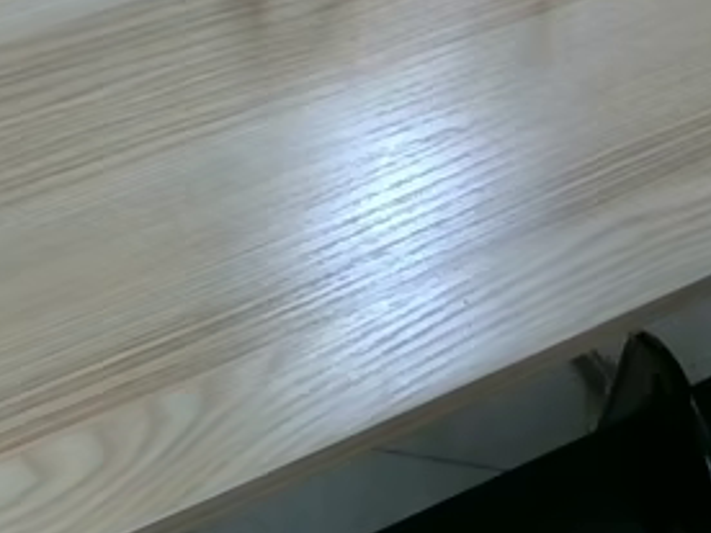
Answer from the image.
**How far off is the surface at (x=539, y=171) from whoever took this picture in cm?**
34.6cm

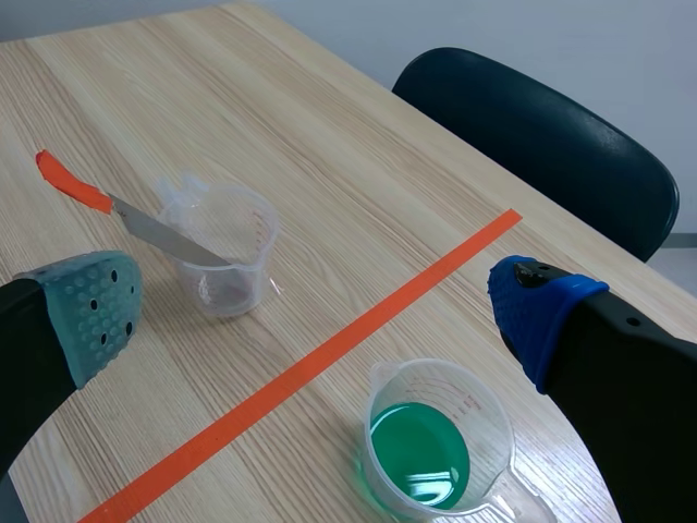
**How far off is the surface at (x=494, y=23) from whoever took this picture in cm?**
88.6cm

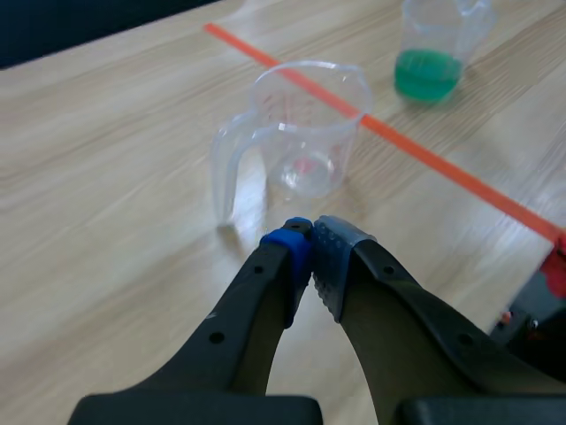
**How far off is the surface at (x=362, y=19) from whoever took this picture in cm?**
54.7cm

